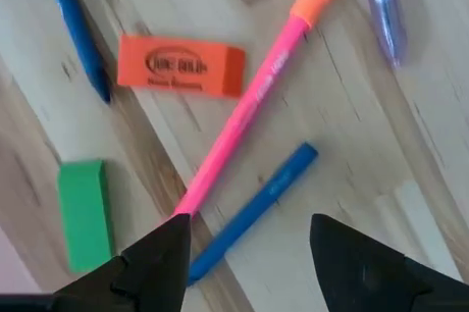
If this photo were flipped left-to-right, would the green eraser at (86, 213) be to the right or left of the blue crayon?
=> right
Relative to the green eraser at (86, 213), is steering to the left a move away from or toward it?
=> toward
If y coordinates were measured upward from the bottom edge of the photo, which of the blue crayon or the orange eraser at (180, 65) would have the larger y?
=> the orange eraser
